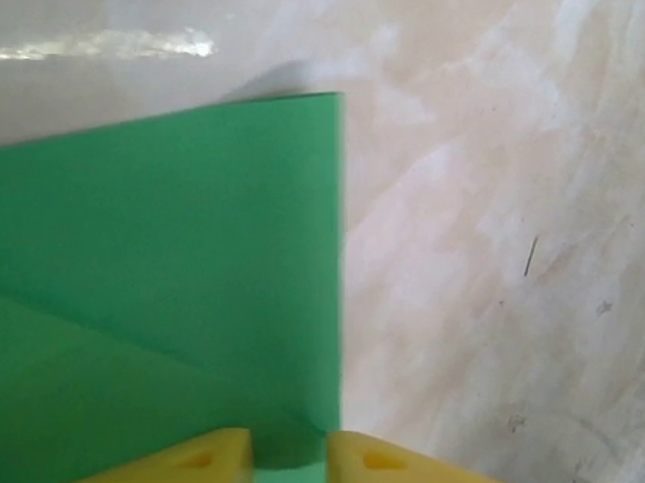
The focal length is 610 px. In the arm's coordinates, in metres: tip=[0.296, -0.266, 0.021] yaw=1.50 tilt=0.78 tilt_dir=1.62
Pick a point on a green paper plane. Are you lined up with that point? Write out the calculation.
Green paper plane: at (110, 279)
Spot straight below the gripper: (279, 451)
Gap right in the image ≈ -0.024 m
Gap up in the image ≈ 0.036 m
Image right, in the arm's axes = (cos(yaw), sin(yaw)) = (cos(1.50), sin(1.50)) = (0.071, 0.997)
Image up, in the arm's axes = (-sin(yaw), cos(yaw)) = (-0.997, 0.071)
Move = gap right * image right + gap up * image up = -0.024 * (0.071, 0.997) + 0.036 * (-0.997, 0.071) = (-0.038, -0.021) m
Target = tip + move = (0.296, -0.266) + (-0.038, -0.021) = (0.258, -0.287) m
Length of the move = sqrt((-0.038)^2 + (-0.021)^2) = 0.043 m
Lined up (within 0.02 m)? 0.043 >= 0.02, so no
